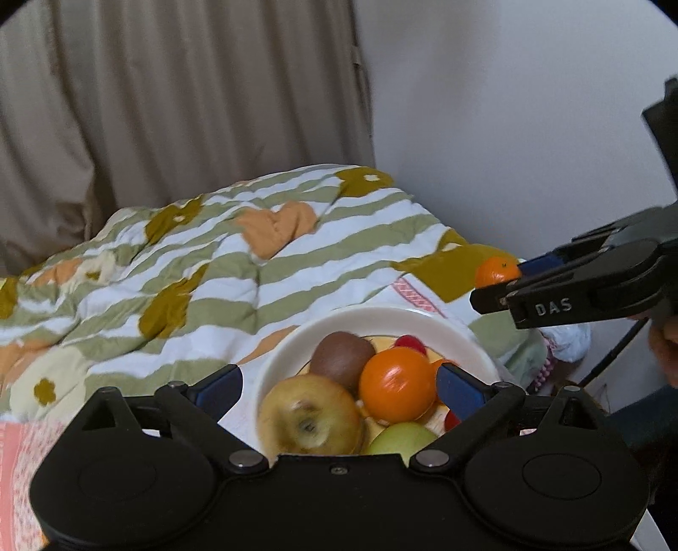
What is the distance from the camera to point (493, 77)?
0.561 meters

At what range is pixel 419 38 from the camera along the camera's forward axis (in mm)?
689

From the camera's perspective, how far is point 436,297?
344mm

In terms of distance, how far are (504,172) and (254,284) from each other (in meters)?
0.676

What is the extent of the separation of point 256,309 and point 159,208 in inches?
29.32

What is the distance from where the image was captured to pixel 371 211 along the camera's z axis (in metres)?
0.827

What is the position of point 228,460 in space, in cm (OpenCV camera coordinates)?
(-2.5, 3.7, 6.0)

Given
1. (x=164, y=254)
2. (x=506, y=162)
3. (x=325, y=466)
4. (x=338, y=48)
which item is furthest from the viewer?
(x=338, y=48)

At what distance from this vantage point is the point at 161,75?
0.814 metres

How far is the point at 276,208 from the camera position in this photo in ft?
3.054

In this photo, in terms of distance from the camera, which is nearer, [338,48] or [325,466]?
[325,466]

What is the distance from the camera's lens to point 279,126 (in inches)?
45.70

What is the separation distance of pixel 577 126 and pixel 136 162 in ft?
4.588

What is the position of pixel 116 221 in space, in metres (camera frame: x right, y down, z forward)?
(-0.839, -0.279, 0.955)

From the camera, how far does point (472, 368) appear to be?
0.251 metres

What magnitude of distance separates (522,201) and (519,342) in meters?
0.412

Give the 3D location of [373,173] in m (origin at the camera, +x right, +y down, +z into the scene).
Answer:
(0.119, -0.422, 1.036)

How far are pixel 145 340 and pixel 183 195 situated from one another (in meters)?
0.830

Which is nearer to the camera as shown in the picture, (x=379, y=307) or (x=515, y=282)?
(x=515, y=282)

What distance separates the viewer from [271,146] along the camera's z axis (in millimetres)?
1205

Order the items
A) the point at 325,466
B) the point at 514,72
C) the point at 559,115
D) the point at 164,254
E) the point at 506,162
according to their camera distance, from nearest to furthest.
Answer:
1. the point at 325,466
2. the point at 559,115
3. the point at 514,72
4. the point at 506,162
5. the point at 164,254

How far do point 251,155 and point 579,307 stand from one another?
1.321 meters

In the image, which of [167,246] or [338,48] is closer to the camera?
[167,246]
